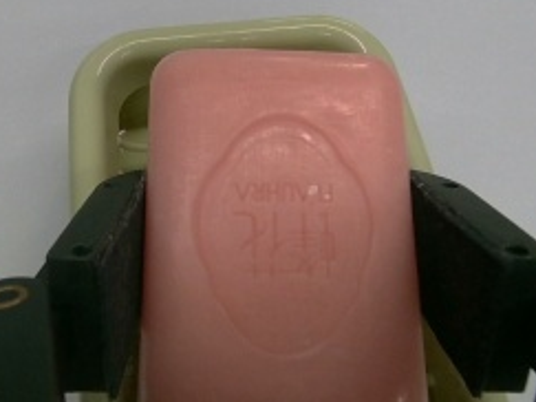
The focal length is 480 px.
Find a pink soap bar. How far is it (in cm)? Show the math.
Position in the image: (281, 339)
Edge pixels: (146, 247), (413, 247)
Apparent span = 413 - 146 = 267 px
Actual span ~ 4.7 cm
Distance from the camera = focal length * actual span / apparent span = 480 * 4.7 / 267 = 8.4 cm
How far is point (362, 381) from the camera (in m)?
0.077
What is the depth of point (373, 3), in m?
0.175
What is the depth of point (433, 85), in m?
0.163
